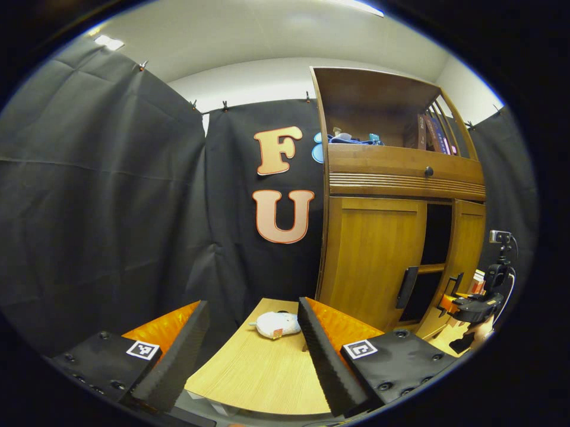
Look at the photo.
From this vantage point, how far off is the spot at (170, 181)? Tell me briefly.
Around 77.9 cm.
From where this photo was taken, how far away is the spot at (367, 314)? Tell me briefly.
It's about 45.5 cm away.
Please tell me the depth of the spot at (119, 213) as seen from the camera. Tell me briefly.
It's roughly 47.9 cm from the lens.
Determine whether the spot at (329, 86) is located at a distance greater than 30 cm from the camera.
yes
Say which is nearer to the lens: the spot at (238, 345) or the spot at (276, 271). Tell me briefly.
The spot at (238, 345), it seems.
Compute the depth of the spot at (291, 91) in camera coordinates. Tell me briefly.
I'd say 108.7 cm.
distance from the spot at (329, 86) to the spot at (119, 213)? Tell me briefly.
Approximately 102.9 cm.
